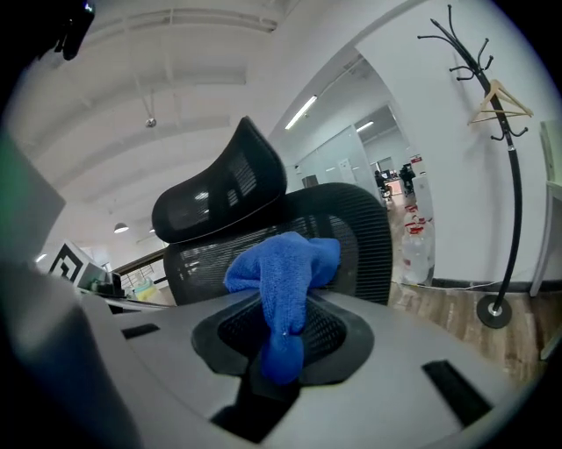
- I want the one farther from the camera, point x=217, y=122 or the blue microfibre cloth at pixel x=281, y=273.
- point x=217, y=122
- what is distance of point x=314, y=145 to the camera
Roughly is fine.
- 344 cm
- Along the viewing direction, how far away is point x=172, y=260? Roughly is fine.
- 29 cm
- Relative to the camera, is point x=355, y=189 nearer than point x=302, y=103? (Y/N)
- Y
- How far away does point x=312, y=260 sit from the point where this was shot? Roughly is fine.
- 10 cm
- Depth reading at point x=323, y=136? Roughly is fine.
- 307 cm
